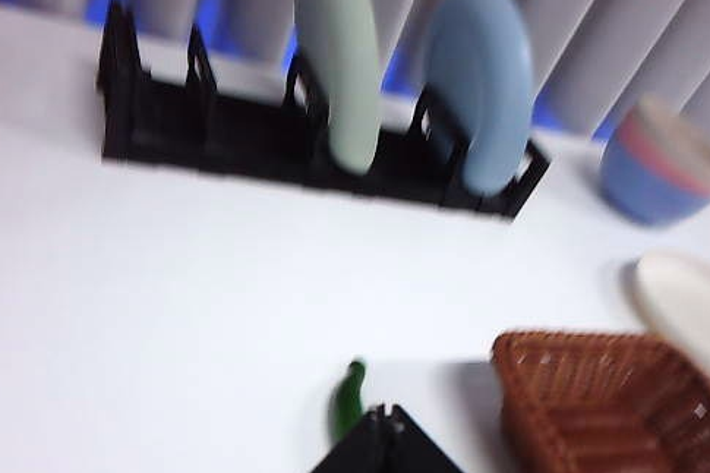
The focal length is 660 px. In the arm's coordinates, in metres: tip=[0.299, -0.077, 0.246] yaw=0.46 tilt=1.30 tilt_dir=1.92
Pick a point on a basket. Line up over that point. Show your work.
Basket: pixel (653, 454)
Spot straight below the gripper: below the image
Offset right in the image ≈ 0.291 m
Offset up in the image ≈ 0.232 m
Image right, in the arm's axes = (cos(yaw), sin(yaw)) = (cos(0.46), sin(0.46)) = (0.896, 0.444)
Image up, in the arm's axes = (-sin(yaw), cos(yaw)) = (-0.444, 0.896)
Move = offset right × image right + offset up × image up = 0.291 × (0.896, 0.444) + 0.232 × (-0.444, 0.896) = (0.158, 0.337) m
Target = tip + move = (0.299, -0.077) + (0.158, 0.337) = (0.457, 0.260) m
Length of the move = √(0.158² + 0.337²) = 0.372 m
Already lined up (within 0.02 m)? 0.372 ≥ 0.02, so no
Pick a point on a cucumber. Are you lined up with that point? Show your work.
Cucumber: pixel (347, 397)
Spot straight below the gripper: below the image
Offset right in the image ≈ 0.054 m
Offset up in the image ≈ 0.206 m
Image right, in the arm's axes = (cos(yaw), sin(yaw)) = (cos(0.46), sin(0.46)) = (0.896, 0.444)
Image up, in the arm's axes = (-sin(yaw), cos(yaw)) = (-0.444, 0.896)
Move = offset right × image right + offset up × image up = 0.054 × (0.896, 0.444) + 0.206 × (-0.444, 0.896) = (-0.043, 0.209) m
Target = tip + move = (0.299, -0.077) + (-0.043, 0.209) = (0.256, 0.132) m
Length of the move = √((-0.043)² + 0.209²) = 0.213 m
Lined up (within 0.02 m)? 0.213 ≥ 0.02, so no
